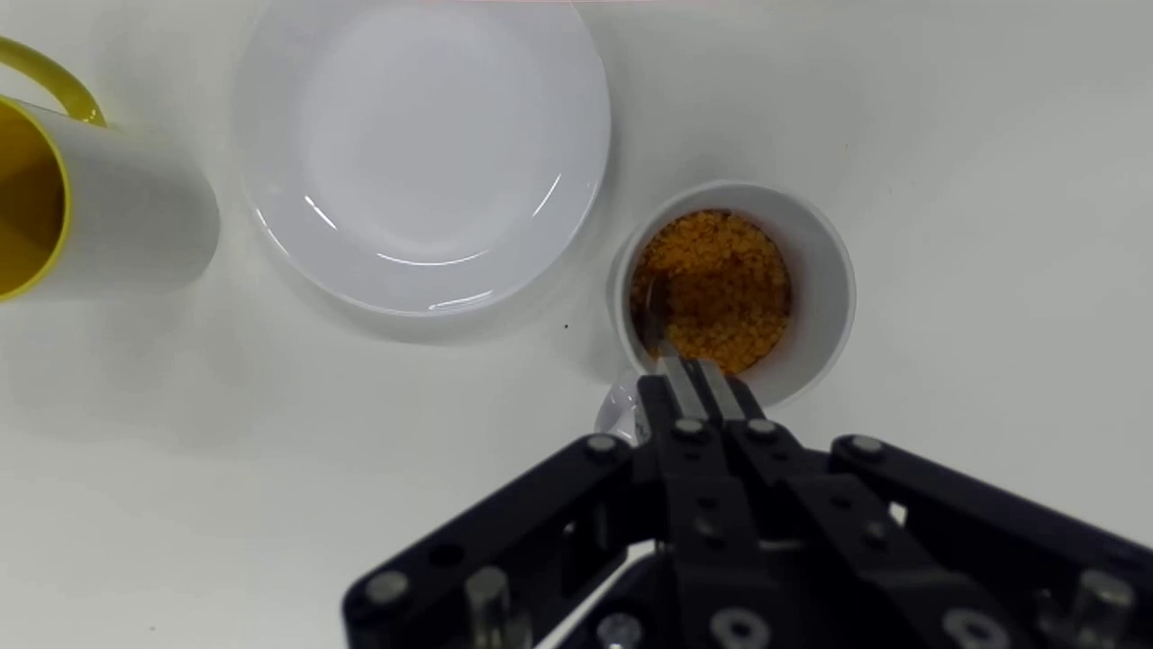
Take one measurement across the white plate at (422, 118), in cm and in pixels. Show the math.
Actual span ≈ 18.5 cm
Edges: (241, 157), (606, 157)
Span in the image = 606 − 241 = 365 px
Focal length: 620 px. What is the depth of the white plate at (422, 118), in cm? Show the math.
Distance from the camera = focal length × actual span / span in the image = 620 × 18.5 / 365 = 31.4 cm
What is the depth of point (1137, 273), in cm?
31.8
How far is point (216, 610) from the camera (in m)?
0.341
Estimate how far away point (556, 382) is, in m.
0.329
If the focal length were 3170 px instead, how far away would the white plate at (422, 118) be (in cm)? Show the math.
Distance from the camera = focal length × actual span / span in the image = 3170 × 18.5 / 365 = 160.7 cm
